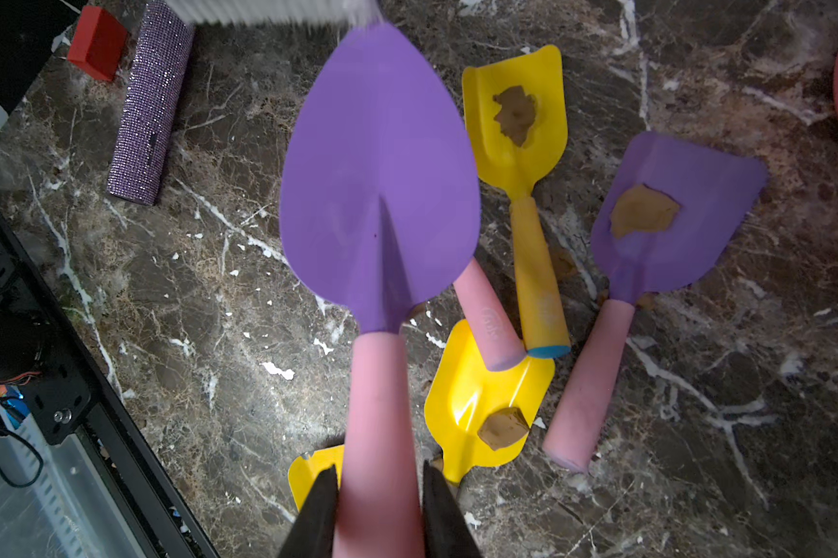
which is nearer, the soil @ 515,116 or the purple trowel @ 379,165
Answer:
For the soil @ 515,116 versus the purple trowel @ 379,165, closer to the camera is the purple trowel.
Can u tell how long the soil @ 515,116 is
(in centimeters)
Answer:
The longest side of the soil @ 515,116 is approximately 4.2cm.
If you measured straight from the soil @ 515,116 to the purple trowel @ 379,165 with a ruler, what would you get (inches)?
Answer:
The actual distance between the soil @ 515,116 and the purple trowel @ 379,165 is close to 7.2in.
